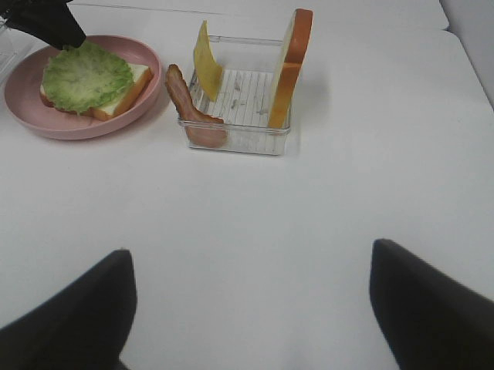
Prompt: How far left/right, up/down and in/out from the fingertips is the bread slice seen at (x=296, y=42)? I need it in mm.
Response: right: 58, up: 54, forward: 325

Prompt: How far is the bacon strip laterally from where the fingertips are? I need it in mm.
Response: left: 37

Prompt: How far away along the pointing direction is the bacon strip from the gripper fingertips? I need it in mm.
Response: 346

